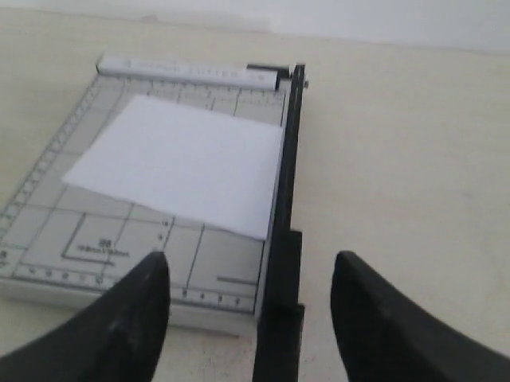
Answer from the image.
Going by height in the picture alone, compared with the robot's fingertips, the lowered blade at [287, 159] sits higher.
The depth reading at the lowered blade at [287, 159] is 278 mm.
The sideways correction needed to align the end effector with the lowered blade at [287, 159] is 26 mm right.
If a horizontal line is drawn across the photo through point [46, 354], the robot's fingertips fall above it.
